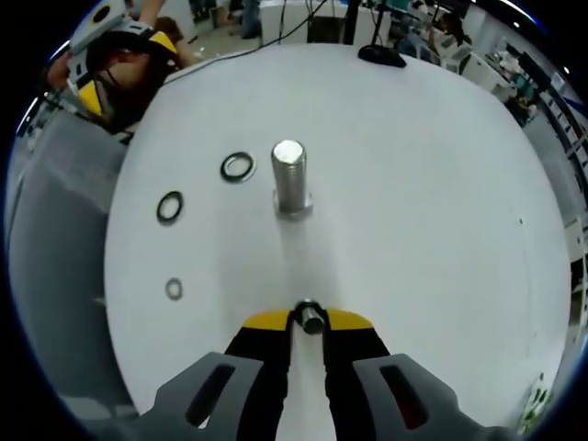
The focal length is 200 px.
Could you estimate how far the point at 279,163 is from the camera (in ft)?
0.32

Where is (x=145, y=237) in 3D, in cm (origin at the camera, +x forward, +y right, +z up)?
(15.0, -15.6, -1.3)

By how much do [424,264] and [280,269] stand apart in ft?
0.41

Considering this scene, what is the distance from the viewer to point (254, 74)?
9.39 inches

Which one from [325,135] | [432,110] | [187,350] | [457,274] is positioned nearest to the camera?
[187,350]

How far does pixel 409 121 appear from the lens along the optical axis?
204 mm

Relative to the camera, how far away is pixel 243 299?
13.5 cm

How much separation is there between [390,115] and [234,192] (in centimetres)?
21.2

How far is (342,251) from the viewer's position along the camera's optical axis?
14.8 centimetres

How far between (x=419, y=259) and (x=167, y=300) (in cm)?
22.2

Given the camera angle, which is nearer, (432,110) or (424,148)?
(424,148)

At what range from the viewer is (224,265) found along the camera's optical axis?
0.14 meters

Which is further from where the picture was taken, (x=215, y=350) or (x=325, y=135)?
(x=325, y=135)

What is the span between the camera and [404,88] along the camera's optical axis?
0.24 metres

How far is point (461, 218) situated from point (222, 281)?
24.1cm

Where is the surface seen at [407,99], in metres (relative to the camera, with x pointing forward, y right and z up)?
(0.224, 0.166, 0.195)

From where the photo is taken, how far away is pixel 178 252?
0.15m
